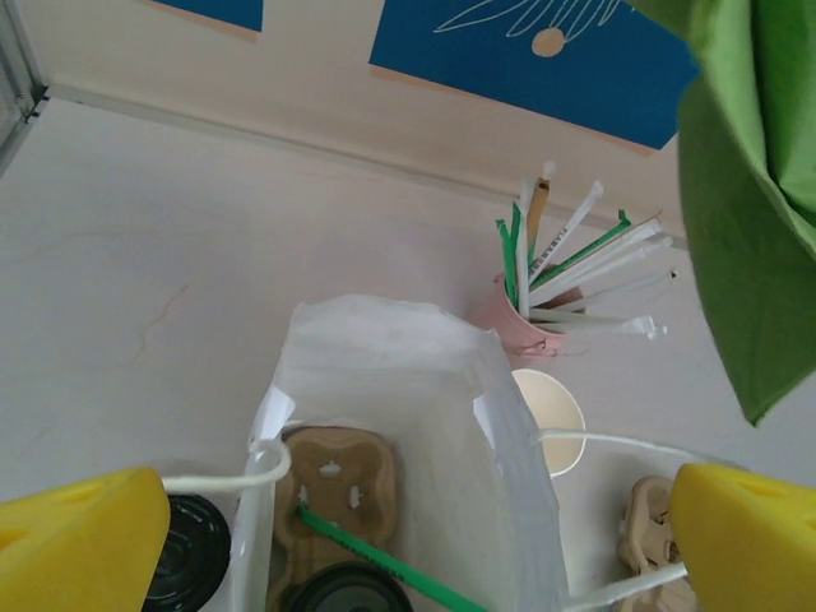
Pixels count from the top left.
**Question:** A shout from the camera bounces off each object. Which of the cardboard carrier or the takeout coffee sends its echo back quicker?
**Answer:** the takeout coffee

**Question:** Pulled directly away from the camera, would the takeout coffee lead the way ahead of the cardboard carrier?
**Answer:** no

